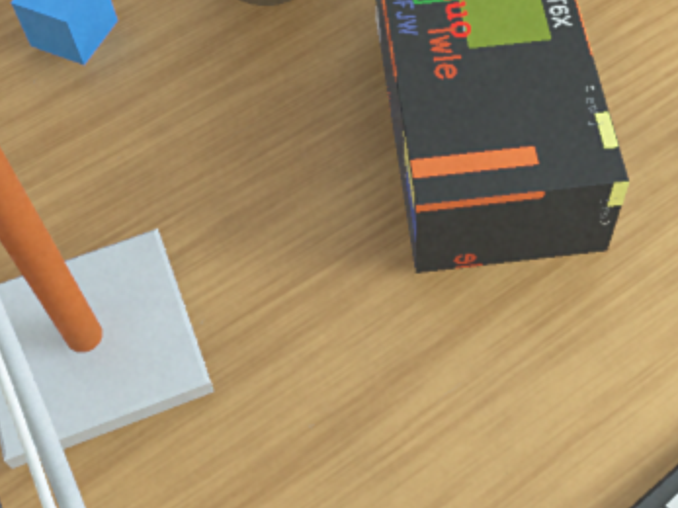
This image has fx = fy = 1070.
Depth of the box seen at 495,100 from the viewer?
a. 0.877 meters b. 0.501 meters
b
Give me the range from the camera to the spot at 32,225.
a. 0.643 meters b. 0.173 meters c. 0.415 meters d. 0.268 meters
c
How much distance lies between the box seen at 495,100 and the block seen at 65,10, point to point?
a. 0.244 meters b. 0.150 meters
a
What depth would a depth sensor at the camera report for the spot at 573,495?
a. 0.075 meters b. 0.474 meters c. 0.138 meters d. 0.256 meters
b
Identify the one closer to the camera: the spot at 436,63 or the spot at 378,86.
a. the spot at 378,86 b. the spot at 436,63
b
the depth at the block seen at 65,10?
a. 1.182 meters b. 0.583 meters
b
